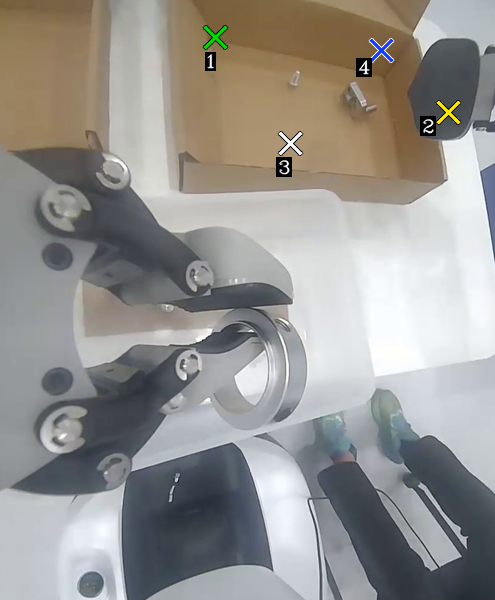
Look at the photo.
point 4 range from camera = 16.2in
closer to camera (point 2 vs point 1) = point 2
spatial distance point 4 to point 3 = 8.0in
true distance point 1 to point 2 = 12.8in
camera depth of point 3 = 15.3in
